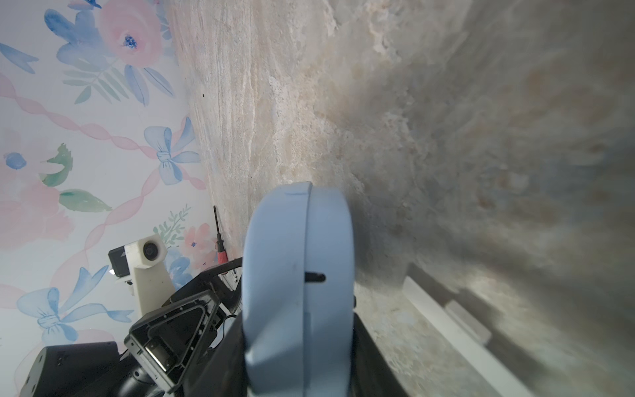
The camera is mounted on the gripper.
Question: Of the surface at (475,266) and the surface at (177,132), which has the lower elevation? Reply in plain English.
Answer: It's the surface at (475,266).

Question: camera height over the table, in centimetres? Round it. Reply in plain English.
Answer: It's 10 centimeters up.

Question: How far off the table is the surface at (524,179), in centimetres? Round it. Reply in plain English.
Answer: It's 0 centimeters up.

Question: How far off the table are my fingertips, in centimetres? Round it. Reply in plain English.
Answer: I'd estimate 7 centimeters.

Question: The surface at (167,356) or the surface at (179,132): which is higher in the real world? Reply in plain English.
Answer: The surface at (167,356) is higher.

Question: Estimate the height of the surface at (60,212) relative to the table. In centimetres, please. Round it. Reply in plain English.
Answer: It's 28 centimeters up.

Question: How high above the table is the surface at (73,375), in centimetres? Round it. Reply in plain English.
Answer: Its height is 21 centimeters.

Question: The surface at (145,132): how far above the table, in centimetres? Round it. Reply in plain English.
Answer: It's 10 centimeters up.

